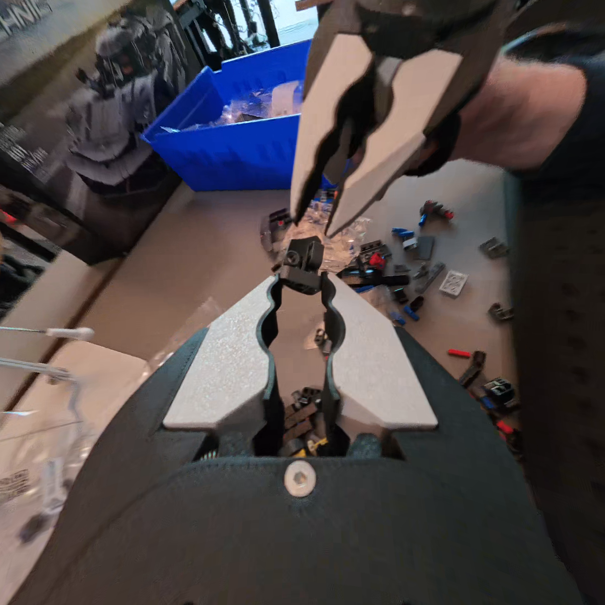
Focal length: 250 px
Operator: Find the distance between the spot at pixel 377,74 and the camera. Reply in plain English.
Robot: In this image, the depth of the spot at pixel 377,74 is roughly 14.8 cm.
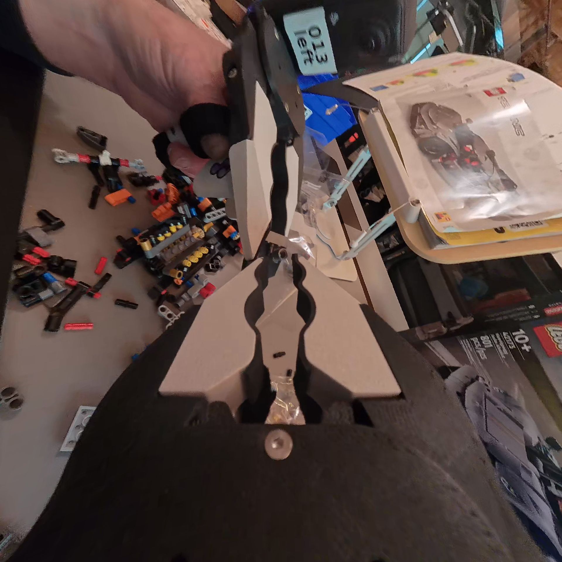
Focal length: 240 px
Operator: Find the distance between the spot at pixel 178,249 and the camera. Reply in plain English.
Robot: In this image, the depth of the spot at pixel 178,249 is roughly 22.2 cm.
